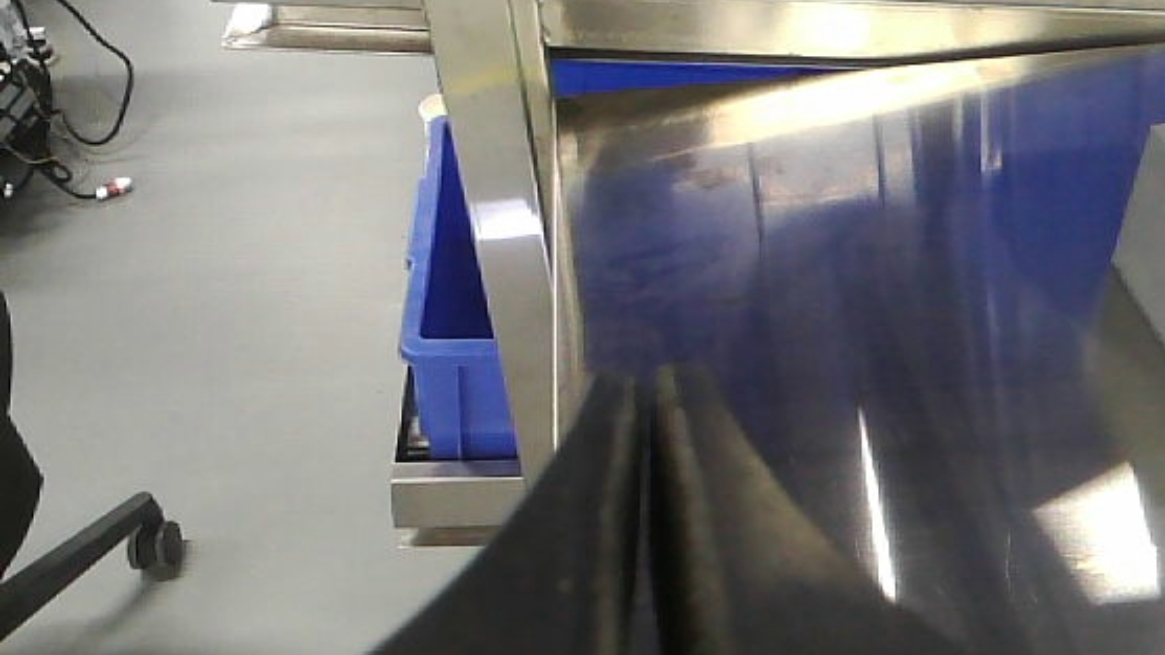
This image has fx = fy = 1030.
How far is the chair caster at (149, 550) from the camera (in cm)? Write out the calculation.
Actual size ≈ 7.0 cm
Edges: (128, 550), (183, 550)
Size in the image = 183 - 128 = 55 px
Depth = focal length · actual size / size in the image = 1030 · 7.0 / 55 = 131.1 cm
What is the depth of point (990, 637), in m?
0.352
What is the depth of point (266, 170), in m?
2.040
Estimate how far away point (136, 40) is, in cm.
247.7
